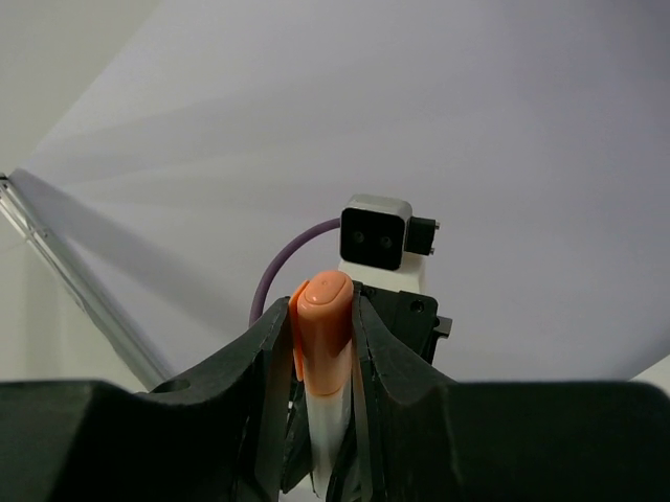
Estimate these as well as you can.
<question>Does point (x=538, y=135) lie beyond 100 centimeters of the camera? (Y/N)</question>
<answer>N</answer>
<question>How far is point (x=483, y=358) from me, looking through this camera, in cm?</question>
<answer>around 63.1 centimeters</answer>
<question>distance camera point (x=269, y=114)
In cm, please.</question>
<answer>around 65.7 centimeters</answer>
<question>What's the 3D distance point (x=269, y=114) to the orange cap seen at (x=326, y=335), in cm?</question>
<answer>around 59.4 centimeters</answer>
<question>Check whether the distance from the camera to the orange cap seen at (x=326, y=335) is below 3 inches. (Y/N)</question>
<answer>N</answer>
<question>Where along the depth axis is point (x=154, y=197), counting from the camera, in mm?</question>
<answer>around 725 millimeters</answer>
